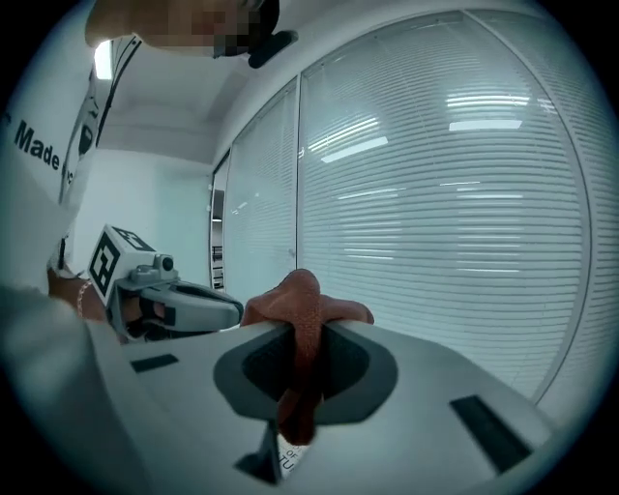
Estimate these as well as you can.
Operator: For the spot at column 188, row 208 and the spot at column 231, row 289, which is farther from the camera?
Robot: the spot at column 188, row 208
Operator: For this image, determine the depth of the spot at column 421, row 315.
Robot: 36.1 centimetres
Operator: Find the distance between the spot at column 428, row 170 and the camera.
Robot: 33.9 centimetres
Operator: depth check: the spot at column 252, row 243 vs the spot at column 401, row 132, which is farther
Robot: the spot at column 252, row 243
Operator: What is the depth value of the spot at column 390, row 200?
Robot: 42.5 centimetres
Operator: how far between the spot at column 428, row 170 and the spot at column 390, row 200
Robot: 15.4 centimetres
